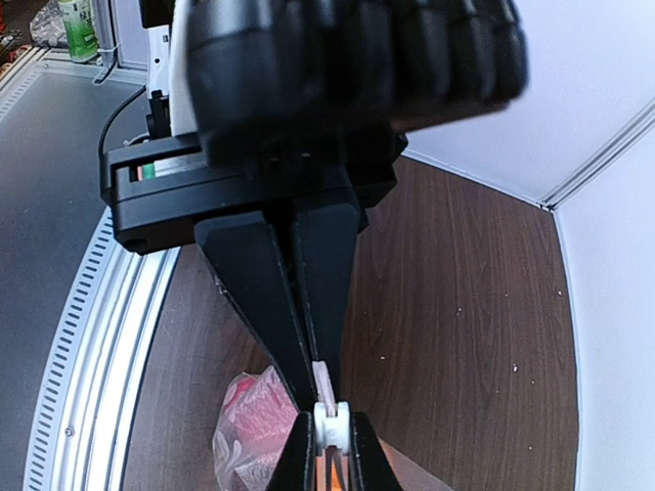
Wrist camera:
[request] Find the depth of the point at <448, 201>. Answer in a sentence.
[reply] The depth is 0.596 m.
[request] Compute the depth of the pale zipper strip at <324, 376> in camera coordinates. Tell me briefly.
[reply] Roughly 0.095 m from the viewpoint.
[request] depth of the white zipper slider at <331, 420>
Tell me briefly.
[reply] Close to 0.087 m.
